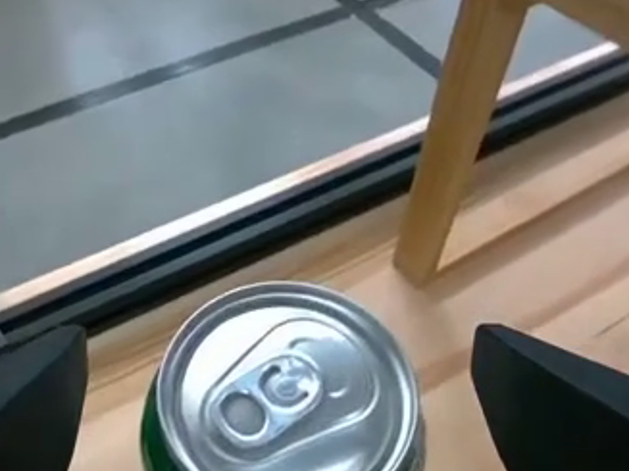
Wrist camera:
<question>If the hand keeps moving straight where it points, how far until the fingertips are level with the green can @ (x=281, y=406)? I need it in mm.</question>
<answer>9 mm.</answer>
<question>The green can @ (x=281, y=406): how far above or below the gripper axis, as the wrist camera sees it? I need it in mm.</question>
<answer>Down 16 mm.</answer>
